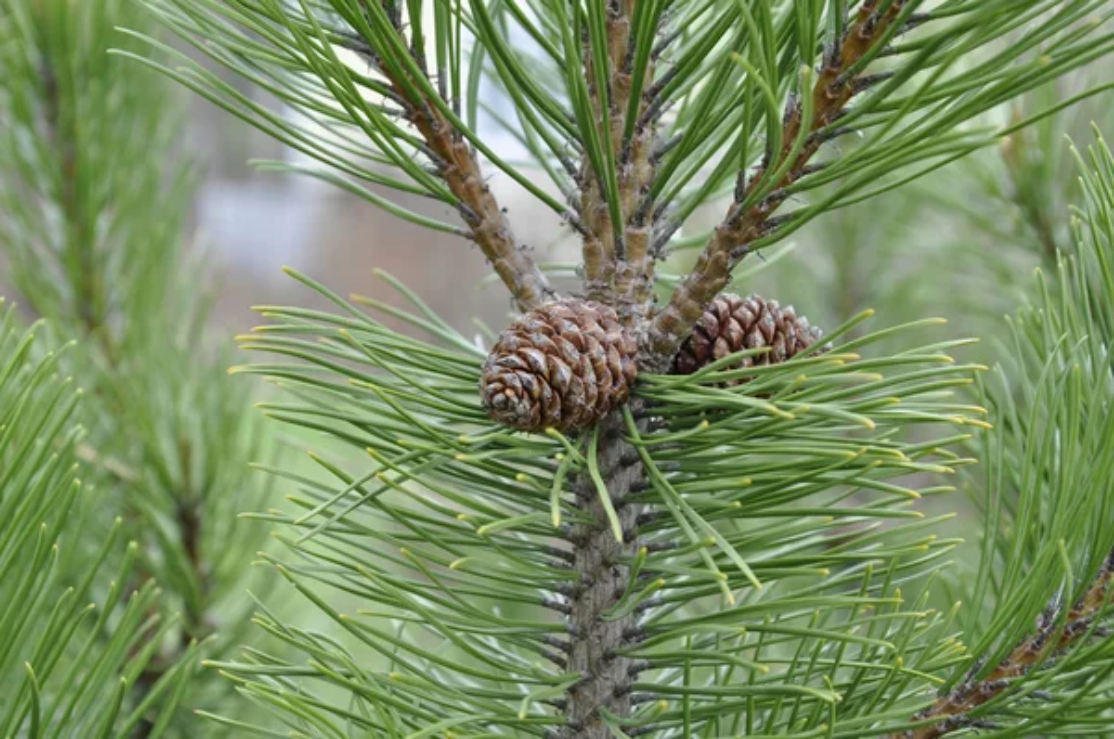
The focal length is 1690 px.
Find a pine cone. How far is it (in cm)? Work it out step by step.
Position in the image: (745, 333)
Edges: (682, 346), (819, 329)
Apparent span = √((819 − 682)² + (346 − 329)²) = 138 px
Physical span ≈ 5.0 cm
Depth = focal length × physical span ÷ apparent span = 1690 × 5.0 ÷ 138 = 61.2 cm
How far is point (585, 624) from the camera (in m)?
0.623
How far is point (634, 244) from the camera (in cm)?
61.5
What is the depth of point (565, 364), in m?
0.574
